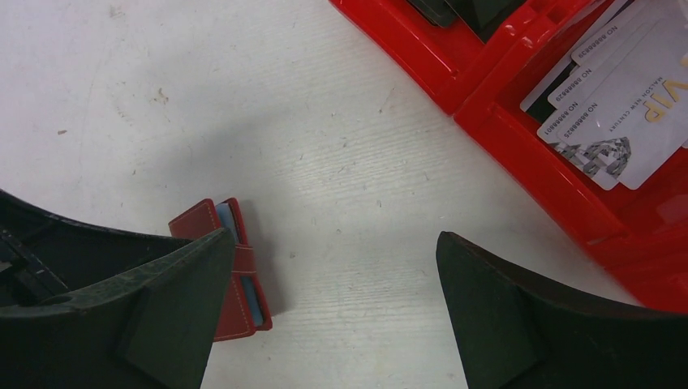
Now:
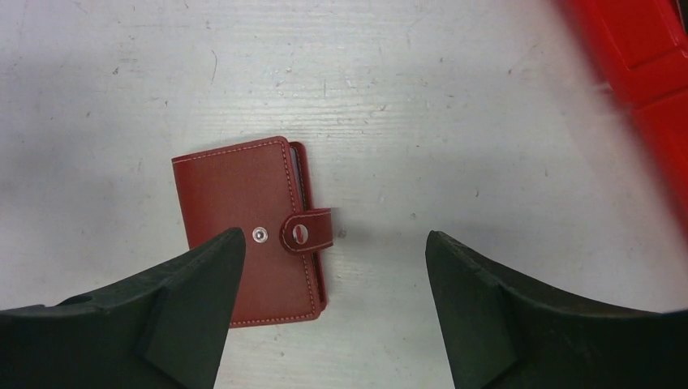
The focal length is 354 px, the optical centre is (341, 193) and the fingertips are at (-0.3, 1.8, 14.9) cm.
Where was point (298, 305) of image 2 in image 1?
[236, 324]
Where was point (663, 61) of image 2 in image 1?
[446, 85]
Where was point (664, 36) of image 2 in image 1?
[440, 66]
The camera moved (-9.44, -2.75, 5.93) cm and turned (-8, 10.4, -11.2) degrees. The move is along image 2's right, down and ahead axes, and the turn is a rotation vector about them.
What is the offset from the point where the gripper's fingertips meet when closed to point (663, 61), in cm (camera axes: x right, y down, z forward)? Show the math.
Same point in image 1: (446, 85)
Lens distortion: small
With the camera's turn undone = (446, 85) rotated by (8, -10.4, 11.2) degrees = (406, 51)
Shift in x = 406 - 663 = -257 px
Pixels from centre = 406 - 341 = 65 px
Depth = (focal length * move right - pixels from centre * move ahead) / shift = (354 * (-9.44) - 65 * 5.93) / (-257) = (-3341.76 - 385.45) / (-257) = -3727.21 / (-257) = 14.5 cm
Right of the camera: about 13.4 cm
Down from the camera: about -5.5 cm
Offset = (right, down, depth) - fingertips = (13.4, -5.5, 14.5) - (-0.3, 1.8, 14.9) = (13.7, -7.3, -0.4) cm
Would closing now pinch that exact spot? no
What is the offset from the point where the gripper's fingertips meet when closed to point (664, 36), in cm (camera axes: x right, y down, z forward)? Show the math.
Same point in image 1: (440, 66)
Lens distortion: small
With the camera's turn undone = (440, 66) rotated by (8, -10.4, 11.2) degrees = (405, 30)
Shift in x = 405 - 664 = -259 px
Pixels from centre = 405 - 341 = 64 px
Depth = (focal length * move right - pixels from centre * move ahead) / shift = (354 * (-9.44) - 64 * 5.93) / (-259) = (-3341.76 - 379.52) / (-259) = -3721.28 / (-259) = 14.4 cm
Right of the camera: about 13.3 cm
Down from the camera: about -6.5 cm
Offset = (right, down, depth) - fingertips = (13.3, -6.5, 14.4) - (-0.3, 1.8, 14.9) = (13.6, -8.3, -0.5) cm
Would closing now pinch that exact spot? no
